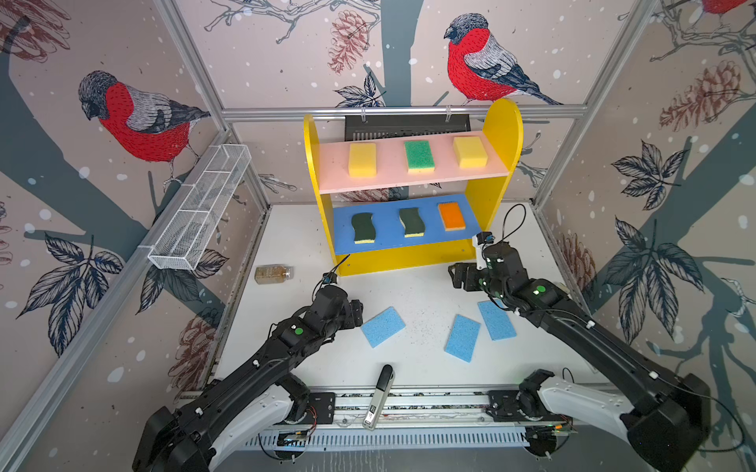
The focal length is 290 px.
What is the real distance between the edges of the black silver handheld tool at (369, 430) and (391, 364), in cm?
15.5
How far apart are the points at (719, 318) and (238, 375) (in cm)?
91.3
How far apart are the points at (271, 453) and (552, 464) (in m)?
0.669
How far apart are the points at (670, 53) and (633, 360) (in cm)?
71.3
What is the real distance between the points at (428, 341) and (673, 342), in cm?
58.1
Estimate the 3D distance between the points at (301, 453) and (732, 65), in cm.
121.9
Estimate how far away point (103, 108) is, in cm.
58.5
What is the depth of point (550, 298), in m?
0.545
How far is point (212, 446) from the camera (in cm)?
42.9
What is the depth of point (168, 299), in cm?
74.2
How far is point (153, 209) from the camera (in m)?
0.710
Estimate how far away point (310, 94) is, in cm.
92.1
